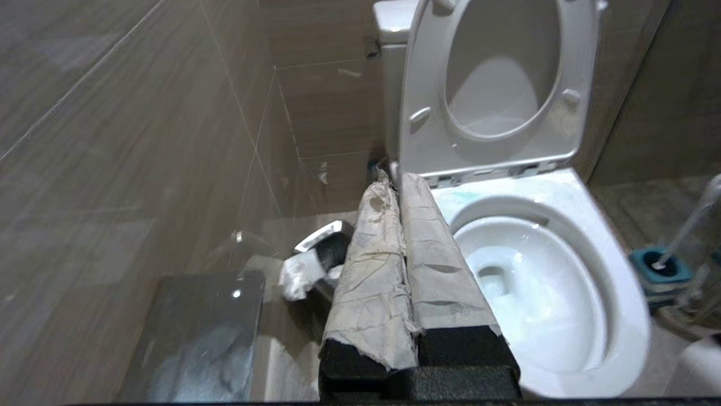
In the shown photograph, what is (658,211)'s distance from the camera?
3.947 ft

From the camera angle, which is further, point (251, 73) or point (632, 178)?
point (632, 178)

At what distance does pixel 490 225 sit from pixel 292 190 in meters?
0.56

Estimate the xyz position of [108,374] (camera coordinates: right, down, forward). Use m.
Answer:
(-0.202, 0.134, 0.295)

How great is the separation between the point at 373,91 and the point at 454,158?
0.33m

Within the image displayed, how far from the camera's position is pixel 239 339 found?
1.074 feet

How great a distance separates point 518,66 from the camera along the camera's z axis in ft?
2.31

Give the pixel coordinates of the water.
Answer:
[507,294]

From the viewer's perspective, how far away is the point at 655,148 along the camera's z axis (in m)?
1.20

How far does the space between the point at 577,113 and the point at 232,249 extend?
2.371 feet

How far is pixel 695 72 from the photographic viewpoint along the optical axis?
3.356 ft

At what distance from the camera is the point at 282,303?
85.5cm

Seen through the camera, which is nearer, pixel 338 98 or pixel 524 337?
pixel 524 337

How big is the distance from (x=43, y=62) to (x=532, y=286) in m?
0.88

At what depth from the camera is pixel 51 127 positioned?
25.9 cm

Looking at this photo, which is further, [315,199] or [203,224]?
[315,199]

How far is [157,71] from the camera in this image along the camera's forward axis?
0.40m

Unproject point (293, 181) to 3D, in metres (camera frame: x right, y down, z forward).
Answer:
(-0.198, -0.080, 1.114)
